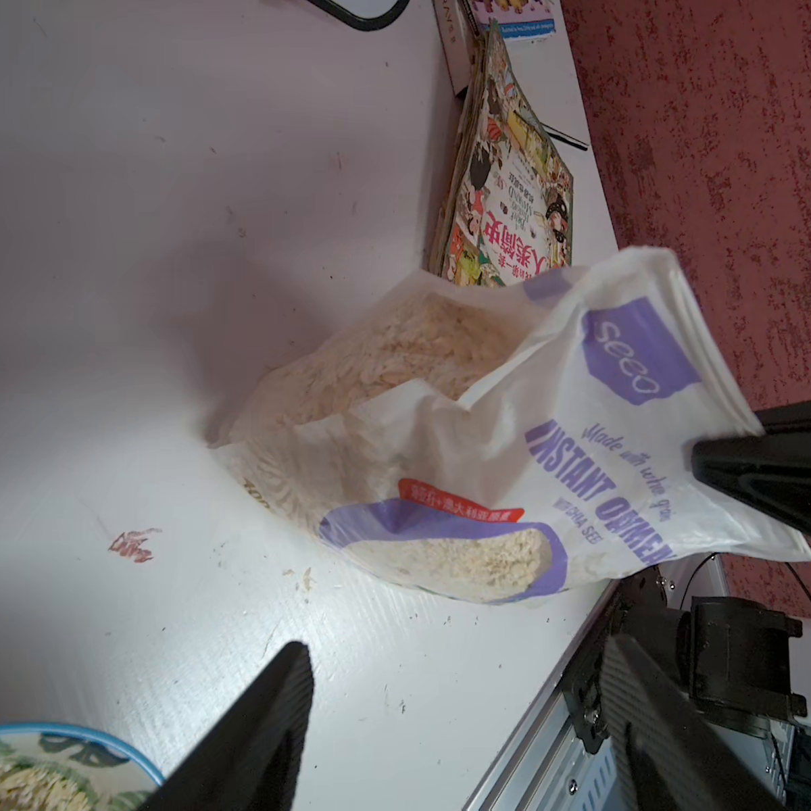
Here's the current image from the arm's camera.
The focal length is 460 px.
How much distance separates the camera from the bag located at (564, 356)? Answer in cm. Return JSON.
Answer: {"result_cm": 11.4}
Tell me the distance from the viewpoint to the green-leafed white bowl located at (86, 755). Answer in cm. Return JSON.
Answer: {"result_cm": 13.5}
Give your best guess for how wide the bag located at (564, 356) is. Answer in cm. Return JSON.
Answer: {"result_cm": 10.1}
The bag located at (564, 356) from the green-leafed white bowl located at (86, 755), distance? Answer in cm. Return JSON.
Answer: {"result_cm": 17.6}
